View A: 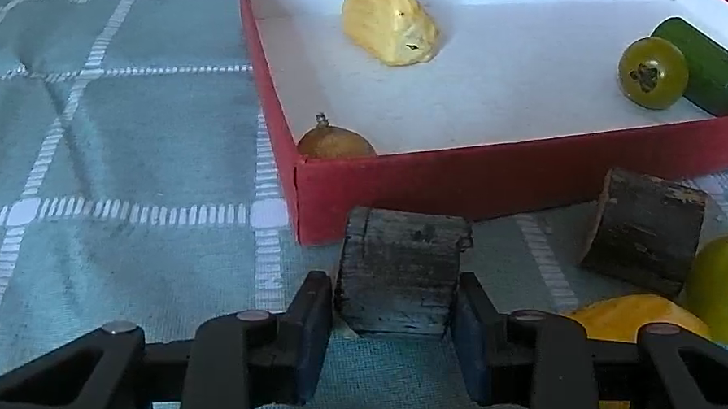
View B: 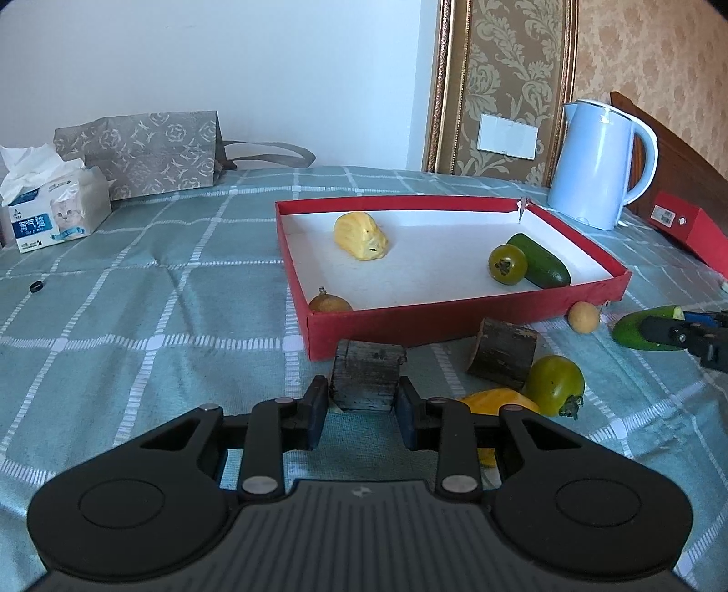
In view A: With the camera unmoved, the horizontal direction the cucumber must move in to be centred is left.
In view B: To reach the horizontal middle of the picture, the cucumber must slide left.
